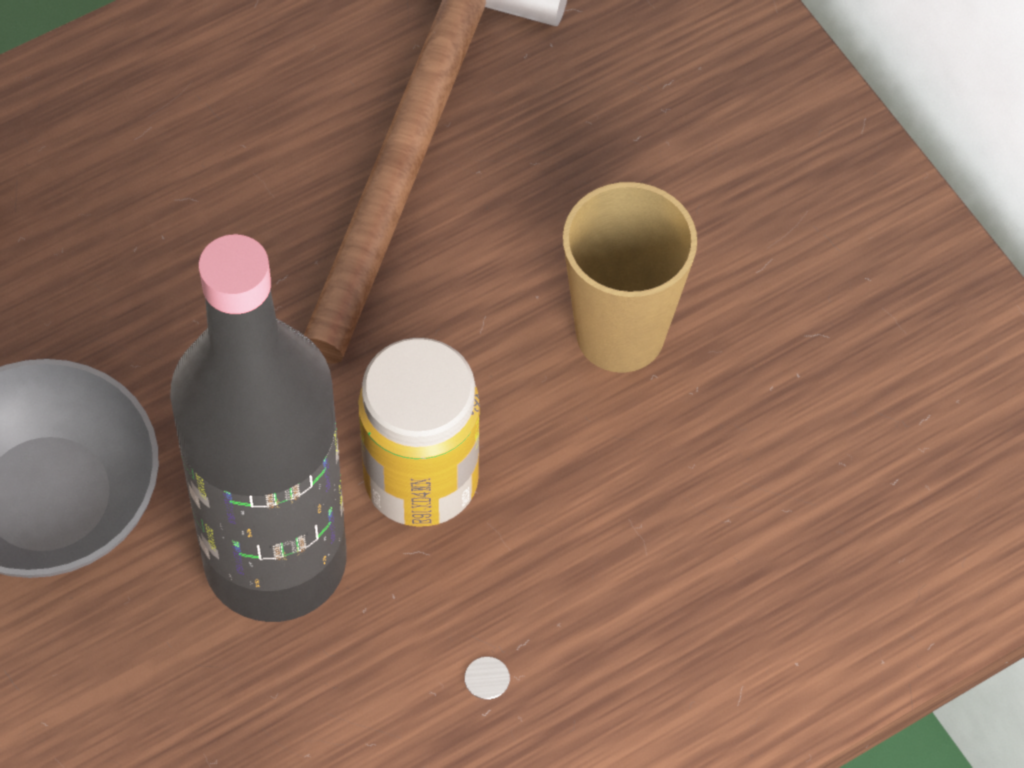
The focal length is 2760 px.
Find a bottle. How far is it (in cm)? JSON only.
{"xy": [259, 445], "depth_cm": 127.5}
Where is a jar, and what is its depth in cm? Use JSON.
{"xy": [419, 432], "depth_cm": 137.9}
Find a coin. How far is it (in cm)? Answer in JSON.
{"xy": [487, 678], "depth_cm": 142.9}
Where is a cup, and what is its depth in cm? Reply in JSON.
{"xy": [627, 258], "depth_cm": 150.7}
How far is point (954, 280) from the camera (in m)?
1.55
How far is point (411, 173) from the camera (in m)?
1.55
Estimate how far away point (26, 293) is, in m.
1.54
